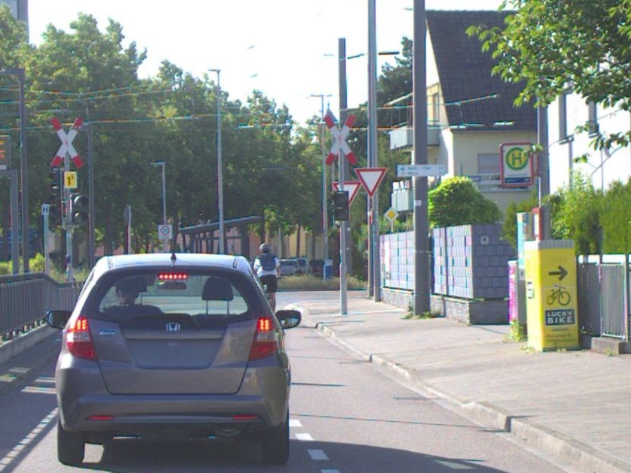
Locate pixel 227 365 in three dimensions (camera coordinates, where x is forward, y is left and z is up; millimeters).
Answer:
(17481, 598, -867)

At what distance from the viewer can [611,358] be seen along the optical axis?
1284 inches

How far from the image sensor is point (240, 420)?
17.4 metres

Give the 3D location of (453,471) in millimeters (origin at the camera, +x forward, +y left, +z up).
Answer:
(18163, -973, -1649)

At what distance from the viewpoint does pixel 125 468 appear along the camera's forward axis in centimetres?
1824

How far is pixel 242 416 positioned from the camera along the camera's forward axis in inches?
687

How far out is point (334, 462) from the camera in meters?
19.1

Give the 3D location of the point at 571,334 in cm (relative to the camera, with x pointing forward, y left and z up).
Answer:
(3530, -349, -133)

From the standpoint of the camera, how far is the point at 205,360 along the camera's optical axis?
1730 cm

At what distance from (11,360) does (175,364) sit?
15.7 meters

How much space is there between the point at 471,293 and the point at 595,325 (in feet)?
63.2

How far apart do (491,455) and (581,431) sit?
1202 millimetres

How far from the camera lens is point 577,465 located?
18824mm

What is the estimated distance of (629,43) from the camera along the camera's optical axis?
88.4 ft

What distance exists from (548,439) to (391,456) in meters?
2.25

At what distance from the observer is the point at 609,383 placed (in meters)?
28.0
